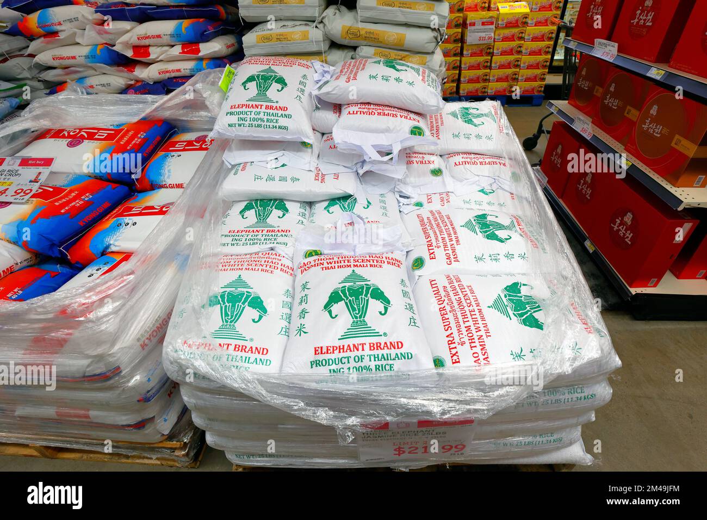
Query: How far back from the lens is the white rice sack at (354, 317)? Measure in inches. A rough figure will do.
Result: 40
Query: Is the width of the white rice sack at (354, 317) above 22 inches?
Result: nope
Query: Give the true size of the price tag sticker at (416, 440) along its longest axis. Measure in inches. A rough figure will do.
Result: 11
